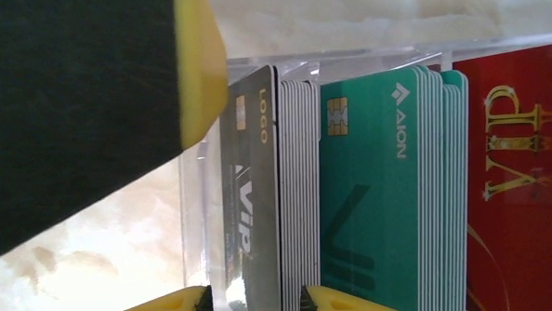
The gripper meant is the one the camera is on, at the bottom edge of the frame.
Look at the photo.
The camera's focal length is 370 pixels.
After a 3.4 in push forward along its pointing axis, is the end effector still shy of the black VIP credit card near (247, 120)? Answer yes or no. No.
